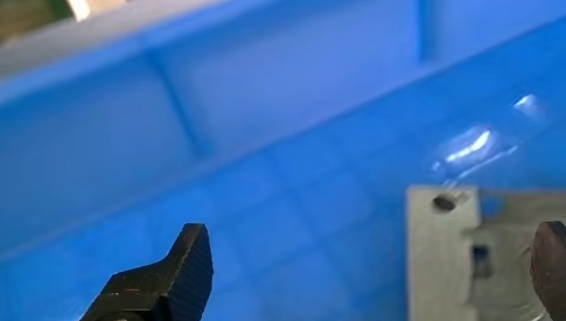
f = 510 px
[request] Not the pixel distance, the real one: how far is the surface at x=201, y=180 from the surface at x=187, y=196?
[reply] 1.3 centimetres
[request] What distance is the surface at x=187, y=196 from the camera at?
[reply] 29.4 centimetres
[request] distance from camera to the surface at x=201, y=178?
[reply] 30.1 centimetres
